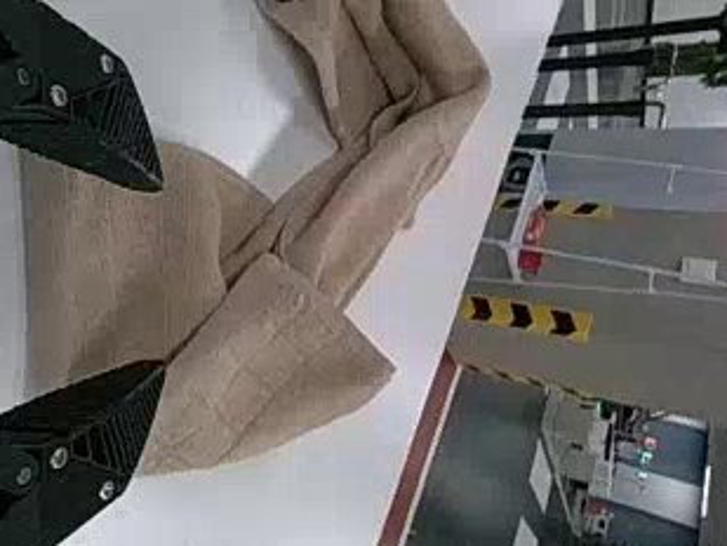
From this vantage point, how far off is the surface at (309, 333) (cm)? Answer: 30.4 centimeters
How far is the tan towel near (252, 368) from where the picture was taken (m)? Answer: 0.287 meters
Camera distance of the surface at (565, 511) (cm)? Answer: 994.3 centimeters
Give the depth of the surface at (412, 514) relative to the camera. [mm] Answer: 2971 millimeters
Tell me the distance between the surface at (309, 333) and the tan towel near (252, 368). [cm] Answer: 3.9 centimeters
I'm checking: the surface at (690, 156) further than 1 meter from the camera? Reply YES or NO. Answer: YES
